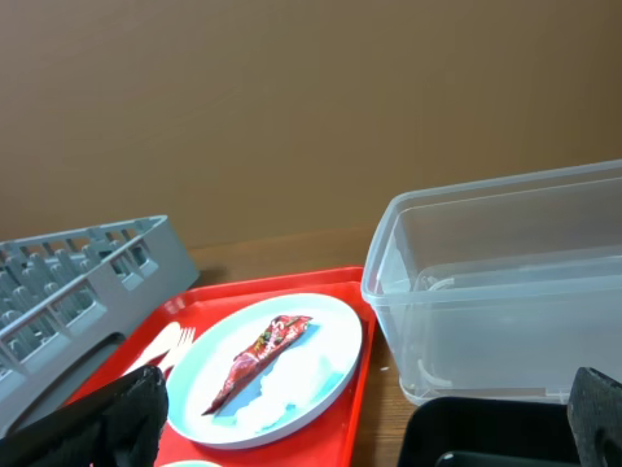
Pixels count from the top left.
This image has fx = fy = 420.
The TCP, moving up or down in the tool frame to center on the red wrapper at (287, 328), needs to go 194 mm down.
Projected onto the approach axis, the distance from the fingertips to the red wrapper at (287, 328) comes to 274 mm.
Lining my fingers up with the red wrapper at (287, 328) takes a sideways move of 84 mm to the left.
